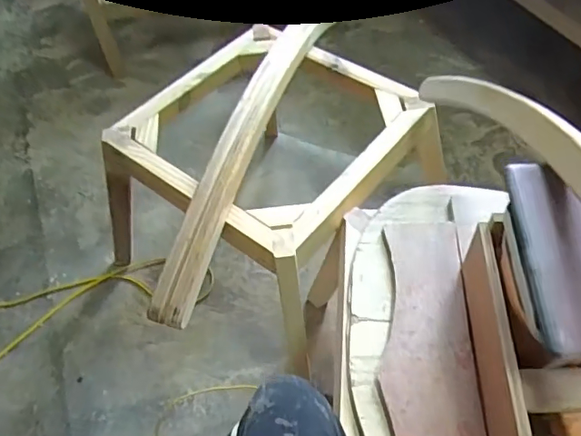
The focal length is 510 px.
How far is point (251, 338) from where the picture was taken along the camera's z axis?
3.703 ft

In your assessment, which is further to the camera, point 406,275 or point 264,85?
point 264,85

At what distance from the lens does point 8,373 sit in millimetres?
1129

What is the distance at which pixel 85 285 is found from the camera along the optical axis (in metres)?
1.259

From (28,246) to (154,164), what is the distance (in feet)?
2.082

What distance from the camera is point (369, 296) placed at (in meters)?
0.702

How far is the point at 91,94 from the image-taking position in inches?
69.56

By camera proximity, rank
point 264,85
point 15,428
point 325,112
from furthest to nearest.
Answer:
point 325,112
point 15,428
point 264,85

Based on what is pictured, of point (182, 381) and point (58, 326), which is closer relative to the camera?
point (182, 381)

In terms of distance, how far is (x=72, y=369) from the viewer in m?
1.135

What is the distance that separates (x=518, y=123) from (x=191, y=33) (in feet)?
4.714

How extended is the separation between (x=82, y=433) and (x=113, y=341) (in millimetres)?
199

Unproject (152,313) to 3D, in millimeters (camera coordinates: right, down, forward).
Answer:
(-198, 138, 741)

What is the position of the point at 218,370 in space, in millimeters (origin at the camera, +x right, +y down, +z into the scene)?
(-153, 323, 1088)

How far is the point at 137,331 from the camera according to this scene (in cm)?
115.1

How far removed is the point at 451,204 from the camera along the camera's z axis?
30.52 inches

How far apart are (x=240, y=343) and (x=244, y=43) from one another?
662mm

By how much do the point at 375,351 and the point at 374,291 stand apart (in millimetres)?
91

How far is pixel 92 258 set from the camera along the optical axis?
1286 mm

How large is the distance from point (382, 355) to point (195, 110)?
3.965ft

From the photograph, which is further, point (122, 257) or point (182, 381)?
point (122, 257)

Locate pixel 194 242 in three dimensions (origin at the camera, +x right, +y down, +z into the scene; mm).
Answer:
(-142, 37, 762)

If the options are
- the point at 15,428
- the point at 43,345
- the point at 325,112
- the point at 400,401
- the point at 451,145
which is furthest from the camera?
the point at 325,112
